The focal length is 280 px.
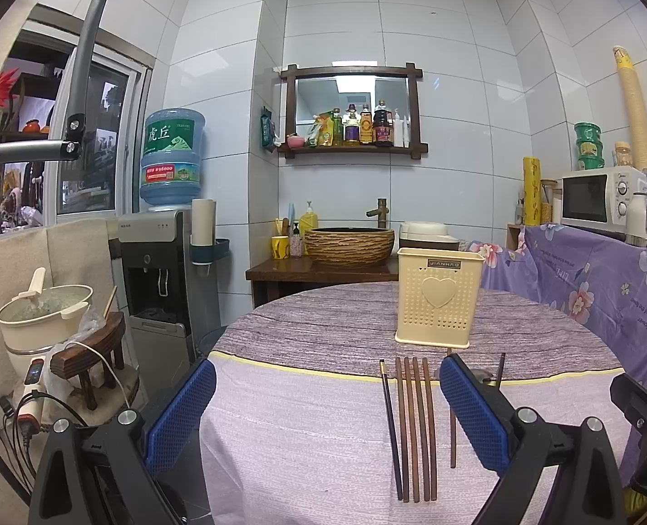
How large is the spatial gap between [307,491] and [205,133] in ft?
4.22

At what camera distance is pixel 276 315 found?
58.6cm

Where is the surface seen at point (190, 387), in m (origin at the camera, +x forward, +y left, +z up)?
(0.080, 0.046, -0.042)

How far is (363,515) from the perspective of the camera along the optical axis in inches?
5.79

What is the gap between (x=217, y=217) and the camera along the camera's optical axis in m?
1.13

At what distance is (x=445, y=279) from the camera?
0.41 m

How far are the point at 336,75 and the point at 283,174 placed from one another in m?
0.66

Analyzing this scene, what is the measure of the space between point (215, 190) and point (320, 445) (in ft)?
3.63

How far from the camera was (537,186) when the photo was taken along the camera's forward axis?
1.06m

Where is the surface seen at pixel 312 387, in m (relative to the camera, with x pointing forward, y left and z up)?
(0.334, 0.015, -0.162)

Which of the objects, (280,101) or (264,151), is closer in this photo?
(264,151)

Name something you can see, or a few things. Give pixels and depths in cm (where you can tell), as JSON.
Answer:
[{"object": "cream perforated utensil holder", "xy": [438, 299], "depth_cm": 41.8}, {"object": "water dispenser", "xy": [159, 265]}, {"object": "pot", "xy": [46, 319]}]

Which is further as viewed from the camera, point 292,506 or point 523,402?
point 523,402

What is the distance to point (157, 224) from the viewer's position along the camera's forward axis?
33.67 inches

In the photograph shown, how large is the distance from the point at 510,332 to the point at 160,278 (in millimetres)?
1093

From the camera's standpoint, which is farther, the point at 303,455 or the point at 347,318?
the point at 347,318

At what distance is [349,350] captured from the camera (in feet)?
1.43

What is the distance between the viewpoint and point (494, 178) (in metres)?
1.30
